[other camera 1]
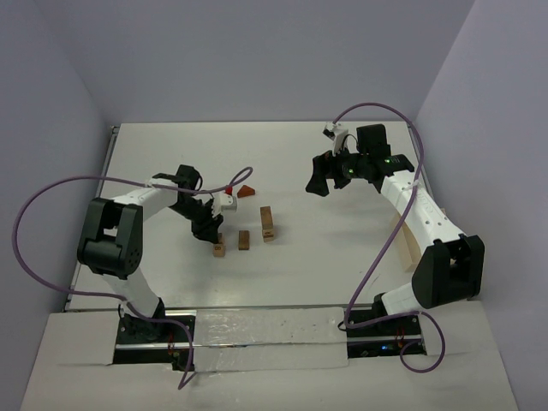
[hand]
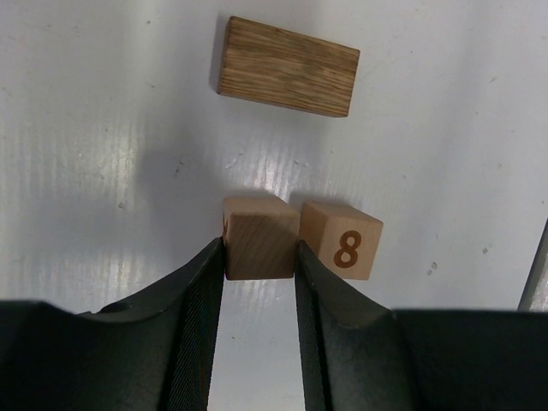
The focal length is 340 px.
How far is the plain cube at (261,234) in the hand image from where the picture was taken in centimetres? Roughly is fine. 14 cm
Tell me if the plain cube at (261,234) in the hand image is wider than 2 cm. yes
